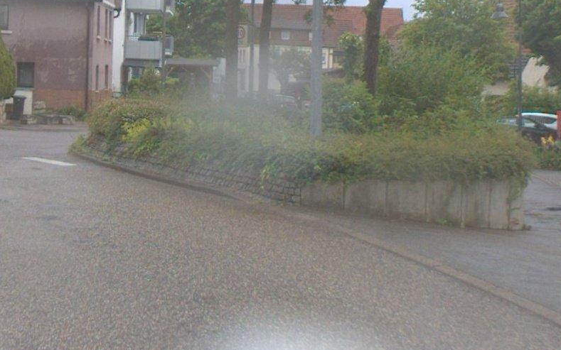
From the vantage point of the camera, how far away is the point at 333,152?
13.5 meters

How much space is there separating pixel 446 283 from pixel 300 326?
73.1 inches

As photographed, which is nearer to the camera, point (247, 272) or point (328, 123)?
point (247, 272)

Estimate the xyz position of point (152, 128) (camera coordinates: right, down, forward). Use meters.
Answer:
(-1.99, -0.68, 17.76)

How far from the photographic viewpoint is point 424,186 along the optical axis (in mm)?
13637

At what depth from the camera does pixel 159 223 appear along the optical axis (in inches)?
470

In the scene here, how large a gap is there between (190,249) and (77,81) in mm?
40119

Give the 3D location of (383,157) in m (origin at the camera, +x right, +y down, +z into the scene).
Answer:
(1.27, -0.21, 14.26)

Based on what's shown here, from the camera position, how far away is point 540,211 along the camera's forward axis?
61.5 feet

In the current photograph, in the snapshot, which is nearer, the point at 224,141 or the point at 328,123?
the point at 224,141

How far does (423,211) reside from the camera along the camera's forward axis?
45.1ft

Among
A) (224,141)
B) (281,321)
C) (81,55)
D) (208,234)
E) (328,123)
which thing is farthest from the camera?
(81,55)

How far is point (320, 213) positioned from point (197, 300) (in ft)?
16.4

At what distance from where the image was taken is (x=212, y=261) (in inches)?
382

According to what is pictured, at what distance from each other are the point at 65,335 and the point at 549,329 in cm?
297

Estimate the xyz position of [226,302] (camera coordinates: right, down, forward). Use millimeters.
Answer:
(-379, 839, 8065)

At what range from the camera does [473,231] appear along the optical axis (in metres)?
12.7

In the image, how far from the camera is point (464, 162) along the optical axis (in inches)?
549

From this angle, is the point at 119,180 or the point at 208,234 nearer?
the point at 208,234

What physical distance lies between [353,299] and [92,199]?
6.25 metres

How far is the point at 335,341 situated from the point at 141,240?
4.29 metres

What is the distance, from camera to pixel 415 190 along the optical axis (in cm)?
1361

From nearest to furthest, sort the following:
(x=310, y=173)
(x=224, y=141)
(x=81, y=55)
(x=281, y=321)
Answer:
(x=281, y=321) → (x=310, y=173) → (x=224, y=141) → (x=81, y=55)
